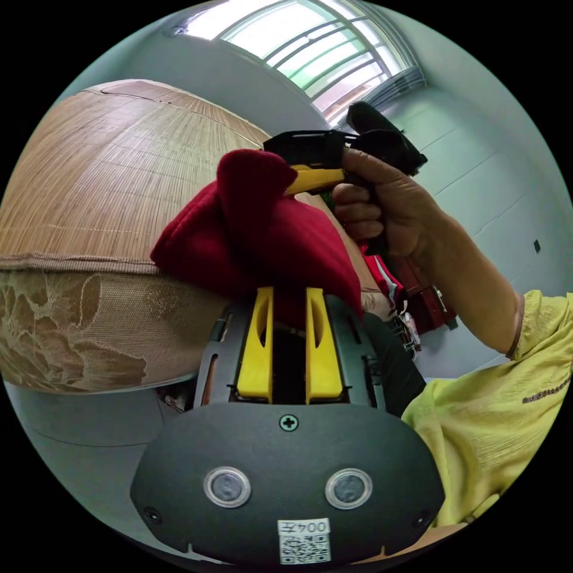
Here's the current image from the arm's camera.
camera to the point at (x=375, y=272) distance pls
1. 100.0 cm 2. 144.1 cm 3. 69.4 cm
1. 100.0 cm
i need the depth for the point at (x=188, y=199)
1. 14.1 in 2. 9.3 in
2. 9.3 in
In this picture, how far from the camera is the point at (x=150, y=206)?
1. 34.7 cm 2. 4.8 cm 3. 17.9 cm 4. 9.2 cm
3. 17.9 cm
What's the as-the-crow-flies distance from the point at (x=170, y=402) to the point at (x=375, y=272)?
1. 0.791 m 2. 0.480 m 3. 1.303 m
3. 1.303 m
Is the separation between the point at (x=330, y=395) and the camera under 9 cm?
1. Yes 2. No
1. Yes
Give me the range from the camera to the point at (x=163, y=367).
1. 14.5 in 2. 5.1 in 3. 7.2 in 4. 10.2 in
3. 7.2 in
